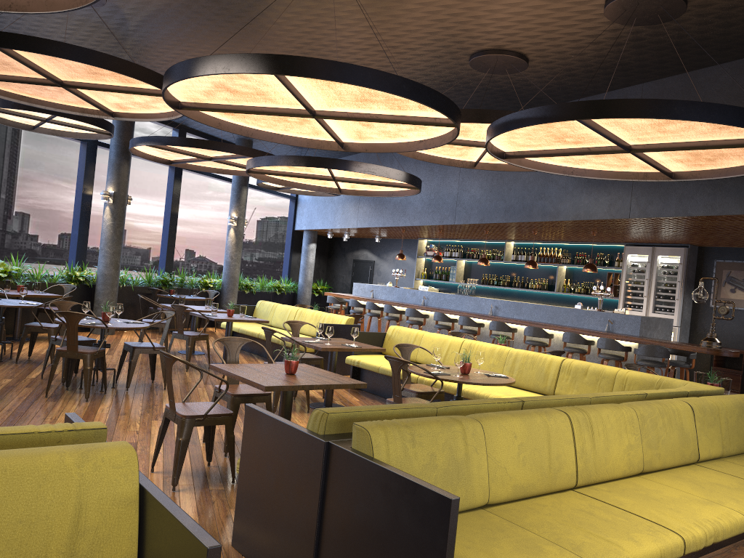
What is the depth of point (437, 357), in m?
6.147
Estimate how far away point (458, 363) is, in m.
5.801
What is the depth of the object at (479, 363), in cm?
624.7
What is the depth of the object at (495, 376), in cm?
612.8
